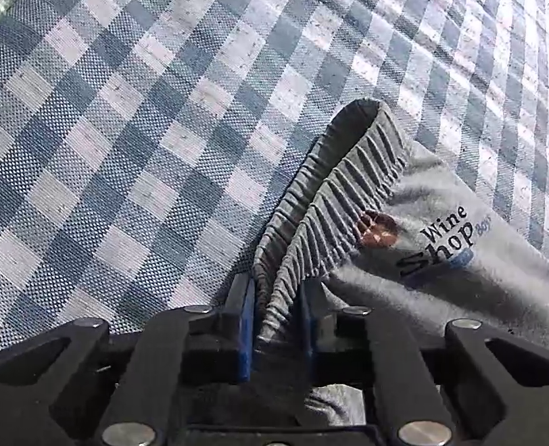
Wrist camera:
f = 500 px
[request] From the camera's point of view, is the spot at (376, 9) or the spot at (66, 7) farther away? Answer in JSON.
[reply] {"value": "spot at (376, 9)"}
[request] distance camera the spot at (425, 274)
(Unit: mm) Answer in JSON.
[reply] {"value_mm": 189}
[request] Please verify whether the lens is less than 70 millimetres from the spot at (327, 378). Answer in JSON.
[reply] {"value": false}
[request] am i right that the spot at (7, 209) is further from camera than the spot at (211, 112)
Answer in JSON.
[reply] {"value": false}
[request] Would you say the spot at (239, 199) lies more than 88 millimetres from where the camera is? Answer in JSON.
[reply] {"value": true}
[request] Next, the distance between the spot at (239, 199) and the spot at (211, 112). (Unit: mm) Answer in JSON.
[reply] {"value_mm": 37}
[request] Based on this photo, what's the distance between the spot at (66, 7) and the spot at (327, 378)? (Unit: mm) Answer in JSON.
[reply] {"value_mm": 169}
